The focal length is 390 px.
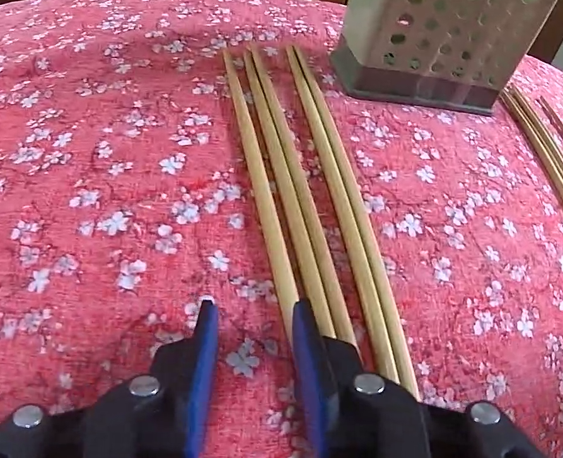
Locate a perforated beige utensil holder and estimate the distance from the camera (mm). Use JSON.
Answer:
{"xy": [454, 8], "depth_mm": 178}

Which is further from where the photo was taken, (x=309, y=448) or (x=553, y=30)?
(x=553, y=30)

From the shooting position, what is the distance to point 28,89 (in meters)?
0.18

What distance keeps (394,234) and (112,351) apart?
123 mm

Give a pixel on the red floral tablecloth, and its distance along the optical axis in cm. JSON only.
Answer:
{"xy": [5, 184], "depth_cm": 14.3}

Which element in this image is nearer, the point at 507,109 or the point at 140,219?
the point at 140,219

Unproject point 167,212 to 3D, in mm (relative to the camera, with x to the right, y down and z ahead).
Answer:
(-46, -7, 152)

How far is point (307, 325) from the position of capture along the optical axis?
4.19 inches

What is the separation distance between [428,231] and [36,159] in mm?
186

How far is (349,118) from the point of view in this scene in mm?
209

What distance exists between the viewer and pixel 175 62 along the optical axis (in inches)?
8.51

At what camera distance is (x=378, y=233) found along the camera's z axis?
0.543ft

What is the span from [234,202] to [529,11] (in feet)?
0.71

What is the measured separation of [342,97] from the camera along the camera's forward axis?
22.7cm

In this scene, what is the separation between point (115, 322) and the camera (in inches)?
4.80

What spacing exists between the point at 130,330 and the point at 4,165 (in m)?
0.11

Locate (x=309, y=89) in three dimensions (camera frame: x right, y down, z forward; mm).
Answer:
(17, -80, 214)

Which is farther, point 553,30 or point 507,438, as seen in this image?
point 553,30

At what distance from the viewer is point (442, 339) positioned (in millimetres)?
140
